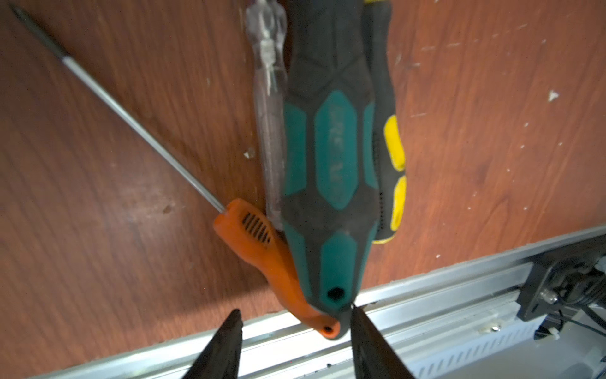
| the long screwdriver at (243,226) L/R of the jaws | left |
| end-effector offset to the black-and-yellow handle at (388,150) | 32 millimetres right, 67 millimetres up, 11 millimetres forward |
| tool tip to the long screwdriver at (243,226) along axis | 8 millimetres |
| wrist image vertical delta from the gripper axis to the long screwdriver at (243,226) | 40 millimetres up |
